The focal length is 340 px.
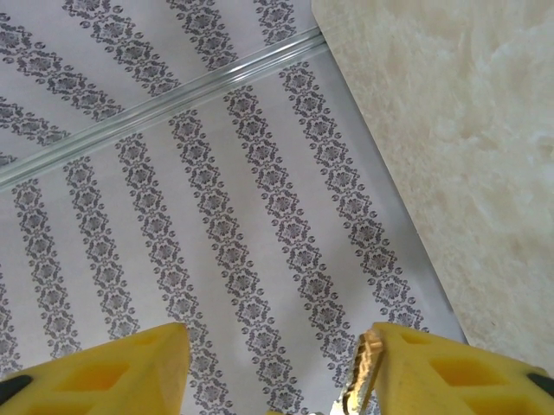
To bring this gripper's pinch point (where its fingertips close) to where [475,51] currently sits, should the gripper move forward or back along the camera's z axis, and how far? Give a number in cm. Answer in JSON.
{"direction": "forward", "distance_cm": 16.3}

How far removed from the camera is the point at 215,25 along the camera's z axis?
61.5 cm

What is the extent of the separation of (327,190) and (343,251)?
126 mm

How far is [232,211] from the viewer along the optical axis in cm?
71.6

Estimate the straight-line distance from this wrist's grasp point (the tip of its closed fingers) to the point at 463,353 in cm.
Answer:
4.5

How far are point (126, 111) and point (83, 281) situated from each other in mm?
382

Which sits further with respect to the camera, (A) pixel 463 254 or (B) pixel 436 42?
(A) pixel 463 254

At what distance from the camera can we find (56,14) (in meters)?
0.49

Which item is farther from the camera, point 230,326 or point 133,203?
point 133,203

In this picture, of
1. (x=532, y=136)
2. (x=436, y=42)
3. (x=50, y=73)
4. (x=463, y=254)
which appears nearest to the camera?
(x=532, y=136)

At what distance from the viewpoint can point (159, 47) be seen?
616mm

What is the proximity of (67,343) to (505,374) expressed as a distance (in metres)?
0.85

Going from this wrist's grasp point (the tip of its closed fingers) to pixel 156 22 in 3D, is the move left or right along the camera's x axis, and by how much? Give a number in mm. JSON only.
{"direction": "left", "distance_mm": 203}

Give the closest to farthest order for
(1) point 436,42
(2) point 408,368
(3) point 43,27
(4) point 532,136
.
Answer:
(2) point 408,368 → (4) point 532,136 → (1) point 436,42 → (3) point 43,27

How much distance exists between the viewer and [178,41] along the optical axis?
61.8cm

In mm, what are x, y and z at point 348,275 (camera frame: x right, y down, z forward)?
(139, 126, 668)

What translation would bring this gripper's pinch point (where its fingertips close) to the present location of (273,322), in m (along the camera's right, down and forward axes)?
(-0.007, 0.186, 0.579)

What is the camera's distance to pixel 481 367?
0.223 feet

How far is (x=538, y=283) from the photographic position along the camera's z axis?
29.6 centimetres

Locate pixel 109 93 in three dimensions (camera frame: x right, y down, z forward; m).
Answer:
(-0.336, -0.235, 0.676)

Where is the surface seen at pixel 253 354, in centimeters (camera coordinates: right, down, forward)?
(-4.7, 28.2, 66.9)

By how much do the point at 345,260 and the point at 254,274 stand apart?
0.604ft

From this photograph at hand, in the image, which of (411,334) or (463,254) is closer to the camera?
(411,334)

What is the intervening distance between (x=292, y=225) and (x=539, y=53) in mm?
525

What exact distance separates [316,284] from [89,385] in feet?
2.04

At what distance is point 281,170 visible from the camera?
71.6 centimetres

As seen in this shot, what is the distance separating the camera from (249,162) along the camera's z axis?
728 millimetres
